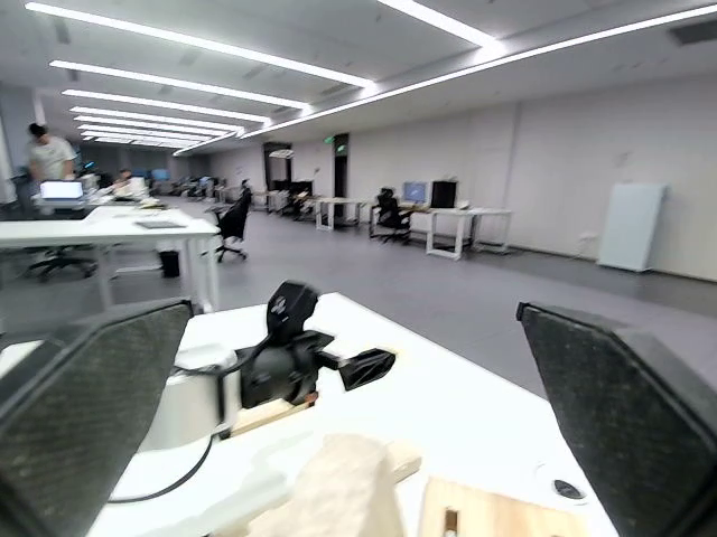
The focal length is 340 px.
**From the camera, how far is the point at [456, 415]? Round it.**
Close to 48 cm.

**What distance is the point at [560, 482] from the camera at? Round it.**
Approximately 38 cm.

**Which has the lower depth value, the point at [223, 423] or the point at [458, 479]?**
The point at [223, 423], it seems.

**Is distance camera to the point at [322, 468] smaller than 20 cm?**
no

